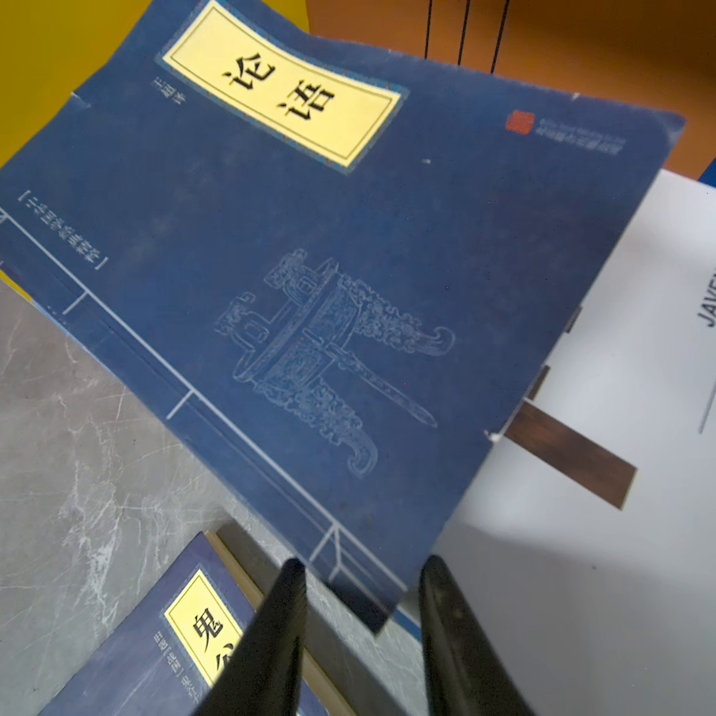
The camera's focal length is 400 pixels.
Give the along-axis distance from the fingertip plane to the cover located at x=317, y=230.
Approximately 59 mm.
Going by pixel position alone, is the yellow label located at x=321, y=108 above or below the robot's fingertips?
The yellow label located at x=321, y=108 appears above the robot's fingertips in the photo.
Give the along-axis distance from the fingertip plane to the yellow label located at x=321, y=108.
Approximately 93 mm.
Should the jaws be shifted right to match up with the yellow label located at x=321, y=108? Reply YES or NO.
NO
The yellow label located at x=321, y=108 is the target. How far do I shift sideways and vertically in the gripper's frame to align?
The gripper should go 11 mm to the left and 94 mm up.
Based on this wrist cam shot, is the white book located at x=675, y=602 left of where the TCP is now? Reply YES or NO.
NO
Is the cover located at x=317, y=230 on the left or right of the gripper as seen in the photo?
Looks like left.
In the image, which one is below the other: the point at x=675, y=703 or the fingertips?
The point at x=675, y=703 appears below the fingertips in the image.
